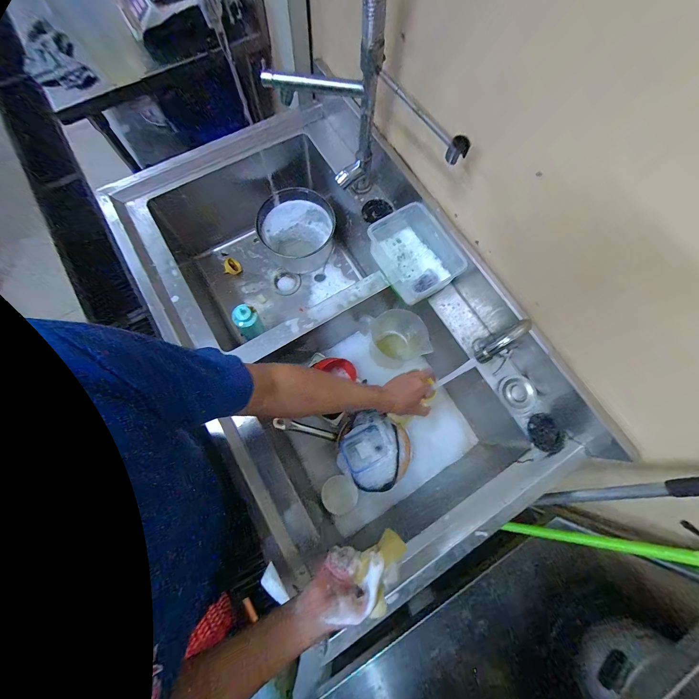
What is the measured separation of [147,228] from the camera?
82.2 cm

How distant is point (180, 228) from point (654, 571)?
1.547m

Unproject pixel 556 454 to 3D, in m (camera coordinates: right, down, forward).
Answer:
(0.452, 0.228, 0.641)

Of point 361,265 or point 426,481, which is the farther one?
point 361,265

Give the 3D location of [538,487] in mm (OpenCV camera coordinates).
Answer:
(394, 288, 614)

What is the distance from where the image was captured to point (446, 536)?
593 millimetres

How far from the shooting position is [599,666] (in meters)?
0.625

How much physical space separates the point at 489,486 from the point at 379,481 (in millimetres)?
269

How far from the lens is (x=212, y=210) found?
3.243 feet

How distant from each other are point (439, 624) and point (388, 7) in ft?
4.408

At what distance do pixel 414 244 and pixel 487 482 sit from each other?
591 millimetres

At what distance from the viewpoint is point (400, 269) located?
0.750 m

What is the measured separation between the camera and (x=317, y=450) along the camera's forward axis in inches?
33.03

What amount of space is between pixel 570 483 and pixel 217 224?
1.259 m

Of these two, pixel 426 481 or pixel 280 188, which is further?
pixel 280 188

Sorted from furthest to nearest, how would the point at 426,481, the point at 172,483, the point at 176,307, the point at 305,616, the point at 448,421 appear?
the point at 448,421, the point at 426,481, the point at 176,307, the point at 172,483, the point at 305,616

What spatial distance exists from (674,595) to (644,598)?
52 mm

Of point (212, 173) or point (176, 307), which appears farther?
point (212, 173)

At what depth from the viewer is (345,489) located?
2.744ft

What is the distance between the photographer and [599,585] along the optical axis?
69.5 cm

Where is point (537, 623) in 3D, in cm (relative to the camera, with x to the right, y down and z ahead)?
(46.1, 67.0, 72.0)

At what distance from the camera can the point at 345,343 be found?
97.8 centimetres

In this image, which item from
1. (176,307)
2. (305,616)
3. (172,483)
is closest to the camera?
(305,616)
